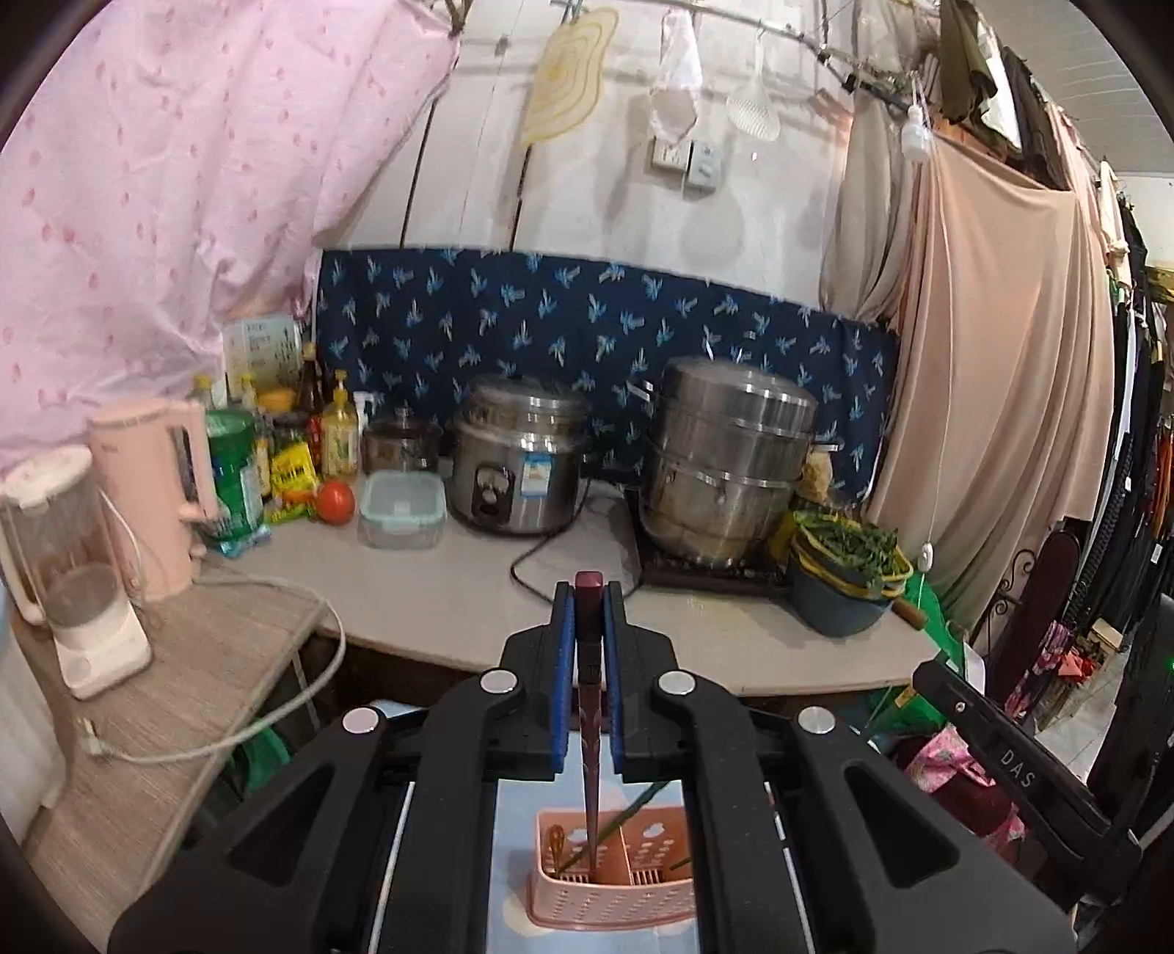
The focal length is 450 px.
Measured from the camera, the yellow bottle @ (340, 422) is 0.819 m away.
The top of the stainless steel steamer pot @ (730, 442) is 0.361 m above the work surface.
